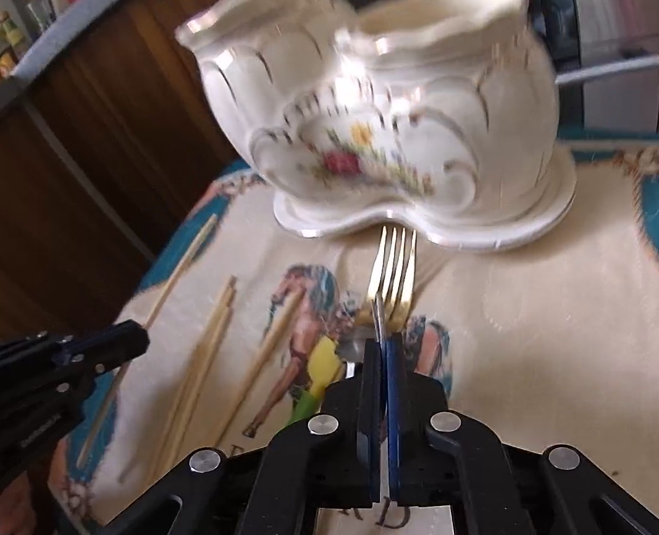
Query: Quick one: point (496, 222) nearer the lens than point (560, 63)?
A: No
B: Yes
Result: B
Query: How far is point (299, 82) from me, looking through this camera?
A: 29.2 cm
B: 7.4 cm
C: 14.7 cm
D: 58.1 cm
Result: C
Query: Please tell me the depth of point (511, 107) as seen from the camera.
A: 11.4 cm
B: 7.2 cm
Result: A
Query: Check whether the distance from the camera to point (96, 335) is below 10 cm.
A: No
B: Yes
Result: A
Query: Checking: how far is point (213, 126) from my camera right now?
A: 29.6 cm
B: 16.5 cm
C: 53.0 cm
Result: C
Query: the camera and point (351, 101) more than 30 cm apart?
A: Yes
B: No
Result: B
